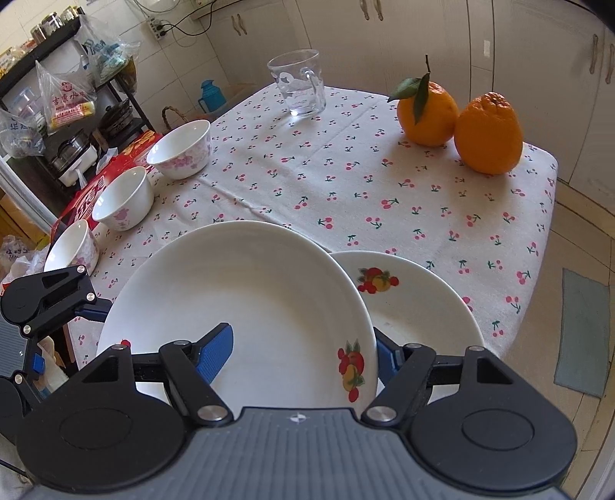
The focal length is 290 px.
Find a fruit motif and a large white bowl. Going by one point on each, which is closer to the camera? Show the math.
Fruit motif: pixel (372, 280), depth ≈ 20.5 cm
Large white bowl: pixel (291, 306), depth ≈ 15.8 cm
Compare the depths: 15.8 < 20.5
Closer to the camera: large white bowl
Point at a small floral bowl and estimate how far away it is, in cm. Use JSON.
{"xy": [67, 247], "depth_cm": 35.8}
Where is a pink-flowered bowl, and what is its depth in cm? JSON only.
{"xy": [182, 153], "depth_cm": 34.6}
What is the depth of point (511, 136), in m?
0.203
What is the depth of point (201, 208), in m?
0.348
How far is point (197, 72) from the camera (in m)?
1.502
